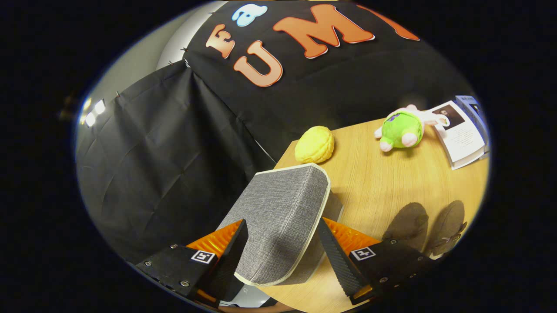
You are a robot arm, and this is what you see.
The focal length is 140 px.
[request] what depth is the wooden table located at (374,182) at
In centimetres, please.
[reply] 31.7 cm
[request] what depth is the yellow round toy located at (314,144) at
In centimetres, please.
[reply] 48.8 cm
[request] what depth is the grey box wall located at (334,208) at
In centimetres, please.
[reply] 29.2 cm
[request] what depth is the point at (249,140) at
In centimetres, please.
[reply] 97.8 cm
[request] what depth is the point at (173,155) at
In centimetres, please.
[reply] 70.1 cm
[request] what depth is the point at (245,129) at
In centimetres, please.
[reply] 96.6 cm
